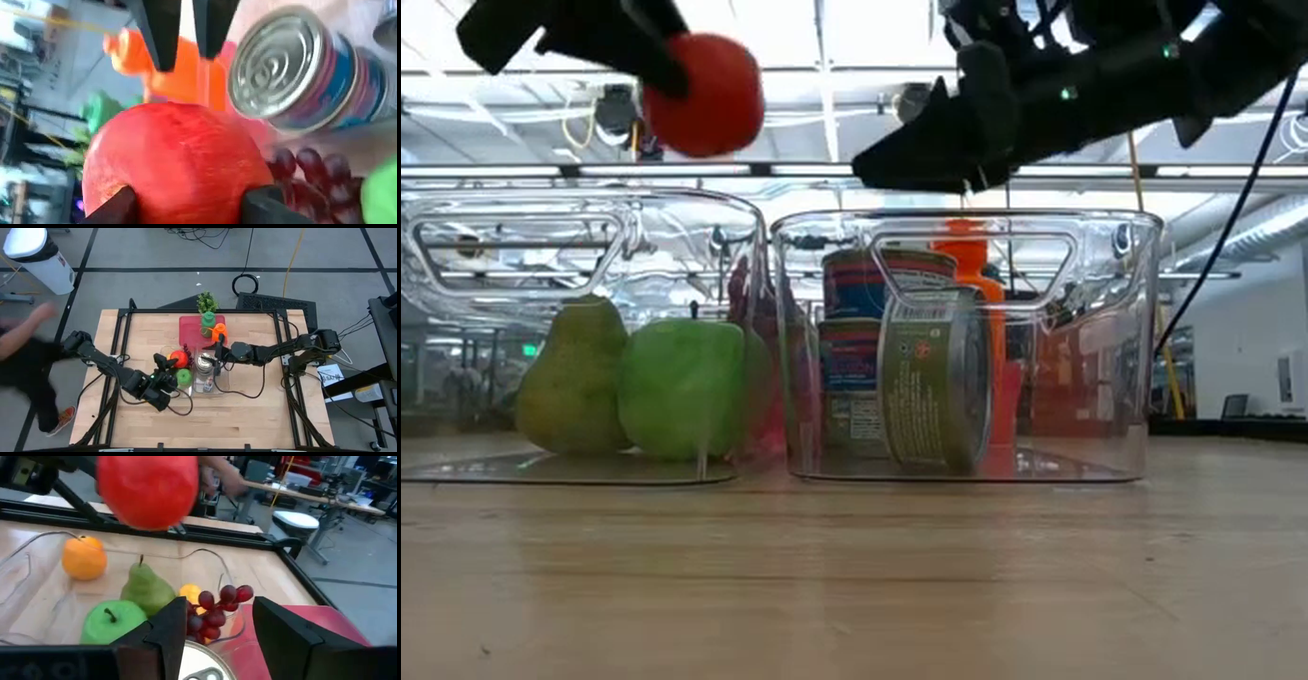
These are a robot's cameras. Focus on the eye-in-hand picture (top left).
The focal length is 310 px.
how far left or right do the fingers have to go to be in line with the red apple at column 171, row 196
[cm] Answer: Left by 0.5 centimeters.
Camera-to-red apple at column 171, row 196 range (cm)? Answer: 9.6 centimeters.
